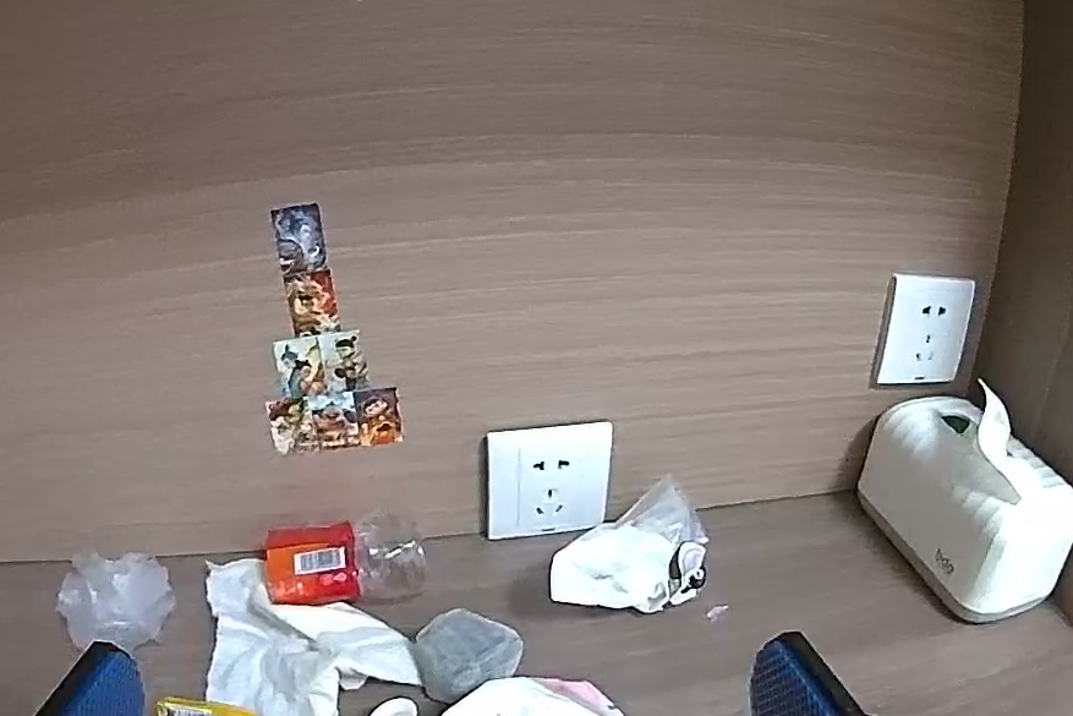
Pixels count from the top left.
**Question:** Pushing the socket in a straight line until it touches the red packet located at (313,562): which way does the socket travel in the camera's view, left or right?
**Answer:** left

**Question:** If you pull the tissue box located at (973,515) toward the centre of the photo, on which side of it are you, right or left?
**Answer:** left

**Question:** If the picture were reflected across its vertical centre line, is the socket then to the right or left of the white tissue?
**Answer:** left

